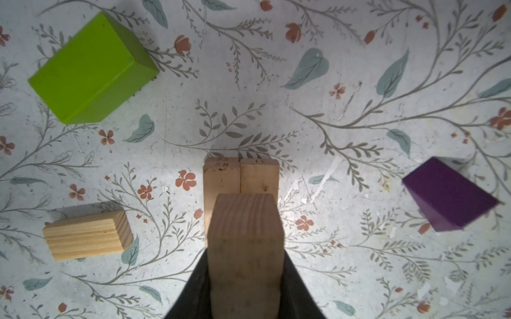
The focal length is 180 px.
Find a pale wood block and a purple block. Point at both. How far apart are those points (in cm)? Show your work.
Pale wood block: pixel (98, 234), depth ~ 14.2 cm
Purple block: pixel (451, 201), depth ~ 12.6 cm
Difference in the image plane ~ 26.4 cm
Depth difference = 14.2 - 12.6 = 1.6 cm
Total distance = sqrt(difference in the image plane**2 + depth difference**2) = sqrt(26.4**2 + 1.6**2) = 26.4 cm
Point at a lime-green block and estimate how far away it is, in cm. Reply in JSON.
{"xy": [102, 67], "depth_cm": 10.4}
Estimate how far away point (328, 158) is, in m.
0.141
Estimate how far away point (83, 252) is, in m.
0.146
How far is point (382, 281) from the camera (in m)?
0.164
